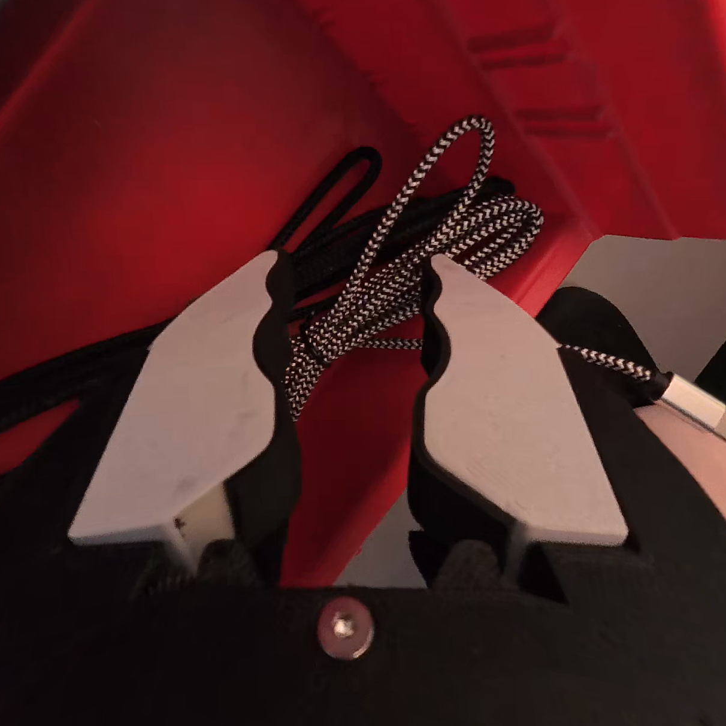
the spot at (x=472, y=383) distance from viewpoint:
8.6 centimeters
line length the spot at (x=429, y=201) to the spot at (x=320, y=396):
8.9 centimeters
estimated depth of the spot at (x=661, y=64):
8.3 centimeters
viewer distance to the spot at (x=346, y=185):
16.2 centimeters
depth difference (the spot at (x=429, y=201) farther than the spot at (x=229, y=330)):
5.1 centimeters
